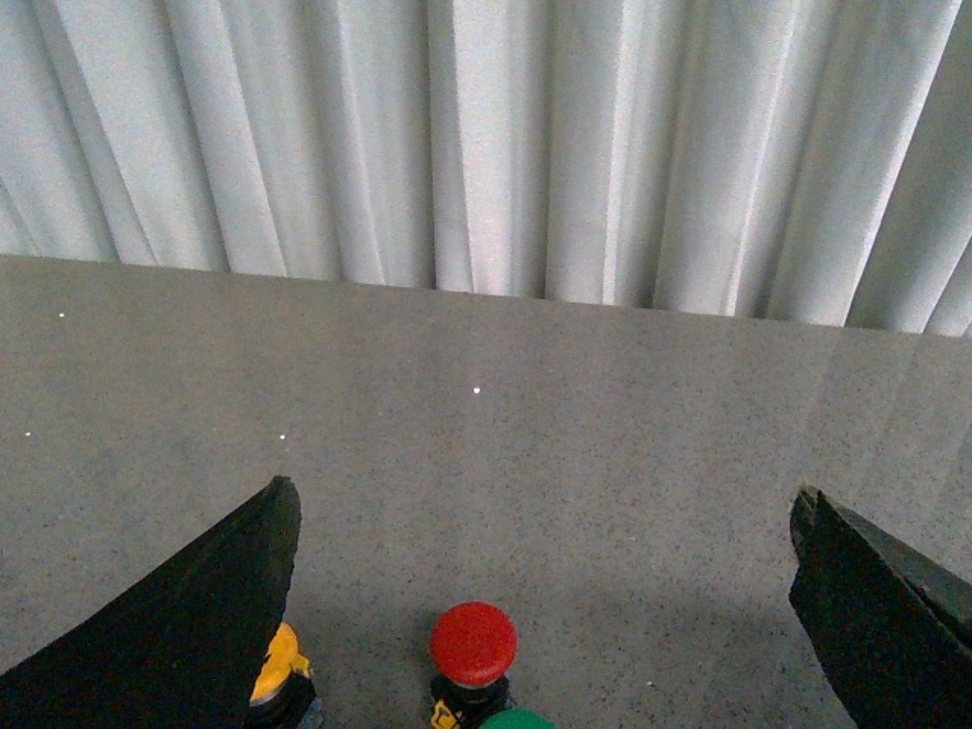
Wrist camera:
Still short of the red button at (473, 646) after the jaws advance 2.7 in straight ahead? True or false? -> True
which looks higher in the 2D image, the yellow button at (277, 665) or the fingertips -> The fingertips are higher in the 2D image.
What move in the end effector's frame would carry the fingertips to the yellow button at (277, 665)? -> Shift 98 mm to the left, 168 mm down and 84 mm forward.
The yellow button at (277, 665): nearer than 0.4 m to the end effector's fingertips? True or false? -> True
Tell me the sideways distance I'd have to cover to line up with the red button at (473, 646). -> Around 14 mm to the left.
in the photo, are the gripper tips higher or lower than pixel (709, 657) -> The gripper tips are higher in the photo.
